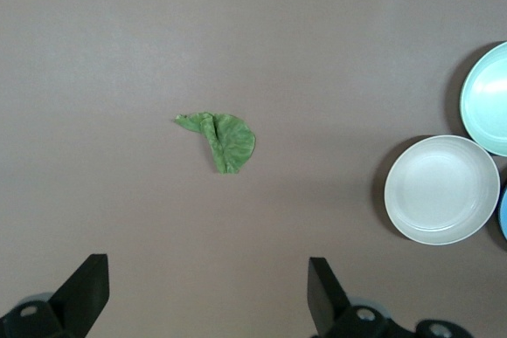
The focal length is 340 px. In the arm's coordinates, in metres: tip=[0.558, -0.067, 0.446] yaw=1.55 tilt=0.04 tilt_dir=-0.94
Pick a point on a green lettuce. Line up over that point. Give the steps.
Green lettuce: pixel (225, 141)
Spot straight below the gripper: (232, 153)
Error right in the picture: about -0.010 m
Error up in the picture: about 0.021 m
Picture right, in the arm's axes = (cos(yaw), sin(yaw)) = (cos(1.55), sin(1.55)) = (0.021, 1.000)
Picture up, in the arm's axes = (-sin(yaw), cos(yaw)) = (-1.000, 0.021)
Move = error right * picture right + error up * picture up = -0.010 * (0.021, 1.000) + 0.021 * (-1.000, 0.021) = (-0.021, -0.010) m
New position = tip + move = (0.558, -0.067) + (-0.021, -0.010) = (0.537, -0.077) m
Length of the move = sqrt((-0.021)^2 + (-0.010)^2) = 0.023 m
Lined up to begin with (within 0.02 m)? 0.023 >= 0.02, so no
